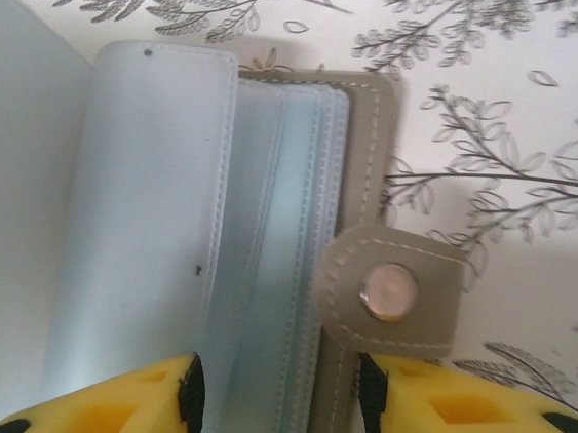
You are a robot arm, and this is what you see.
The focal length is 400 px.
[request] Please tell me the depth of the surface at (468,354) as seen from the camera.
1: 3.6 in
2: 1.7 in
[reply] 1
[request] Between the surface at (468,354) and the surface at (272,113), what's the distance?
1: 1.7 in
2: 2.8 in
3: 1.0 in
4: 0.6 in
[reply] 2
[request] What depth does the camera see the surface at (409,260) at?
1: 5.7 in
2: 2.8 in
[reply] 2
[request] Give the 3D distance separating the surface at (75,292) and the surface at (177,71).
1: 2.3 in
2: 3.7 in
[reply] 1
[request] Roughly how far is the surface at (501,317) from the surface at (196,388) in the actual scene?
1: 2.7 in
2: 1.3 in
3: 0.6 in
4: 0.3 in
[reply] 1
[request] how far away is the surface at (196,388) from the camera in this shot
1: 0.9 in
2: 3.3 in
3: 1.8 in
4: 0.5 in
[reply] 2
